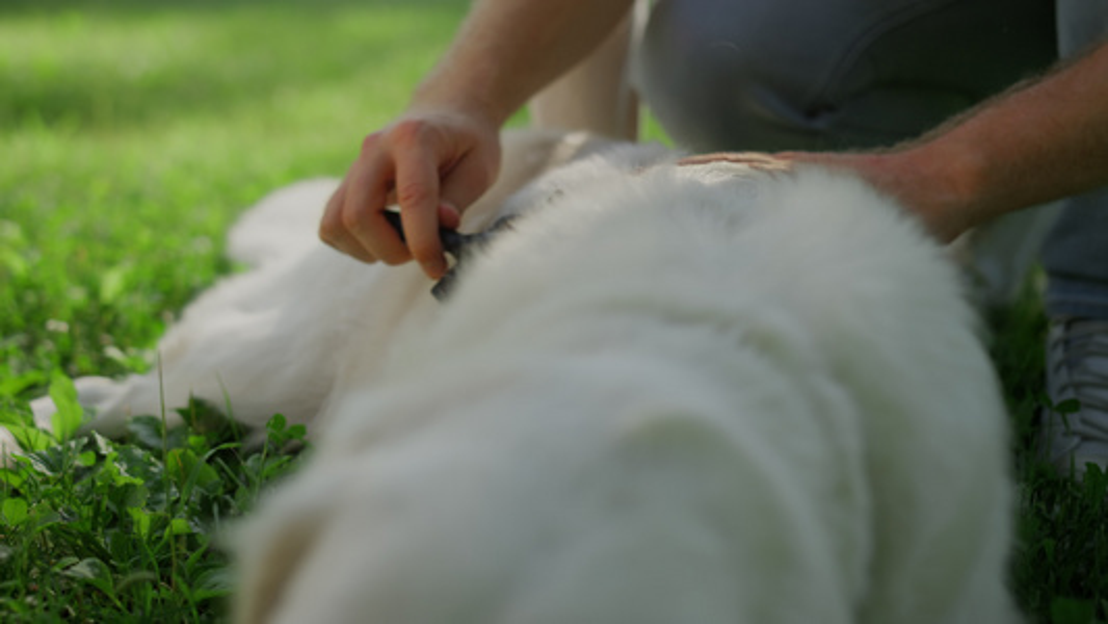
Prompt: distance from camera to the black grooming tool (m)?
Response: 1.22

